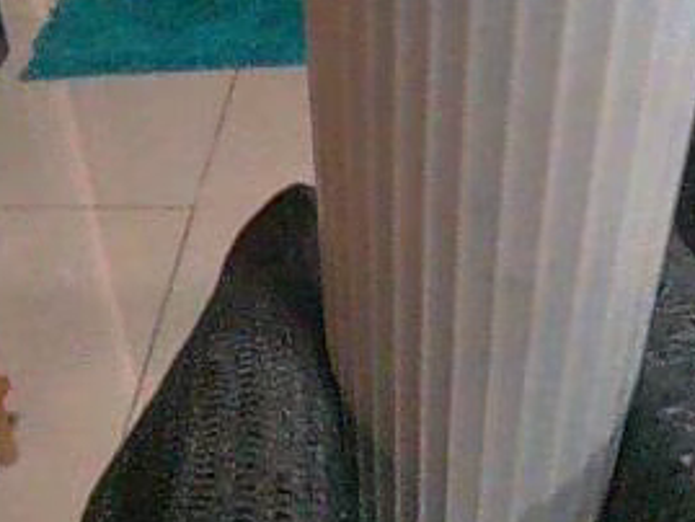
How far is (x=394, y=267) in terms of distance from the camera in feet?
0.199

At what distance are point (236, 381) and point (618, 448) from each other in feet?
0.085

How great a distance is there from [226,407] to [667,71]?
0.034 meters

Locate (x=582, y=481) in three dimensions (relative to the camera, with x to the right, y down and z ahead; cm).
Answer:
(1.5, 1.4, 7.0)

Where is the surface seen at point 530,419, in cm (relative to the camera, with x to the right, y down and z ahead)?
(1.1, 1.0, 6.4)

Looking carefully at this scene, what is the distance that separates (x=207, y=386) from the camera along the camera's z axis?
0.069m

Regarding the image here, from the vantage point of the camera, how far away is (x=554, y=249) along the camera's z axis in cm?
5.7

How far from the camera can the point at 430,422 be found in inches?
2.59

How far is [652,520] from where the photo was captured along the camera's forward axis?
0.064m

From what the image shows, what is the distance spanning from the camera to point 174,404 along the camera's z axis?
0.225 feet

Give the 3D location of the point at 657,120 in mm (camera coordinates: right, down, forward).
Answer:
(17, -8, 56)

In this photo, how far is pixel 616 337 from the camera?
0.206 ft

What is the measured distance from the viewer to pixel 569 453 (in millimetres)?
67

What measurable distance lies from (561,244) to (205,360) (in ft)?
0.087

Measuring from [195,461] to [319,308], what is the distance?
0.016 meters

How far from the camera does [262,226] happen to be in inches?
3.31

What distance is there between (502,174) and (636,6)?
1.1 cm
